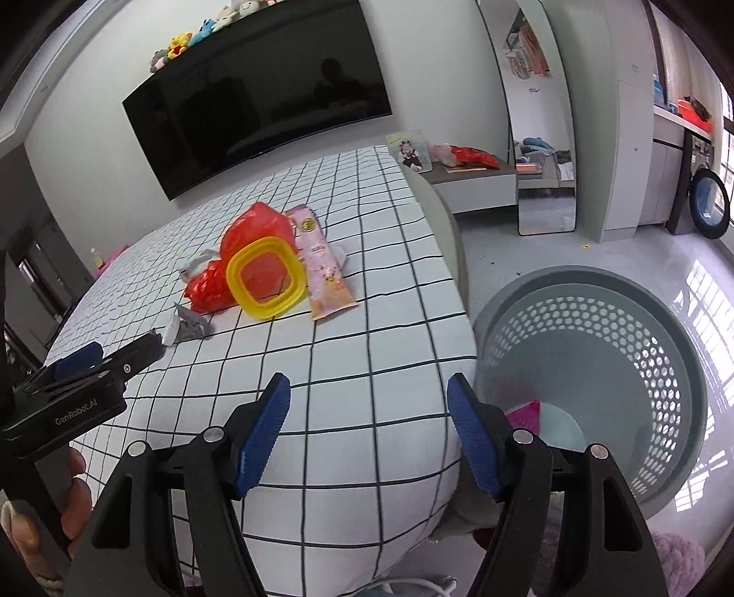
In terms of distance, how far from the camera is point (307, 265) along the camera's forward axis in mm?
257

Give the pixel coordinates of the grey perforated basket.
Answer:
(642, 349)

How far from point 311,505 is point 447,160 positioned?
151.7 centimetres

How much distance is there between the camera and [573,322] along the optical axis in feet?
0.922

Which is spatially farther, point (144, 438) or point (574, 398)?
point (574, 398)

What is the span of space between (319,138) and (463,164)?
0.763 m

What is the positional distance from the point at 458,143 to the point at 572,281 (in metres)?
1.390

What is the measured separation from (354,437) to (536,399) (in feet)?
1.216

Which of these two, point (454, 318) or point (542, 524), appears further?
point (454, 318)

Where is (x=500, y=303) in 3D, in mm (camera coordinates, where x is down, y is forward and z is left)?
(-9, 240, -121)

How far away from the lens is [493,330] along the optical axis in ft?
0.800

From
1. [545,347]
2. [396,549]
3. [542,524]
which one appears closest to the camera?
[542,524]

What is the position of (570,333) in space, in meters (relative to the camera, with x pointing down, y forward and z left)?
(0.026, 0.291, -0.257)

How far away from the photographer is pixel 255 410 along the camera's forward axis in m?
0.087

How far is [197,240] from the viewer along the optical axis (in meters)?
0.507

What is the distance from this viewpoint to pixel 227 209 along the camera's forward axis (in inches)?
23.35

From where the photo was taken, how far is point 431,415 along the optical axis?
0.542 feet

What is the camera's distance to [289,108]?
1.082 metres
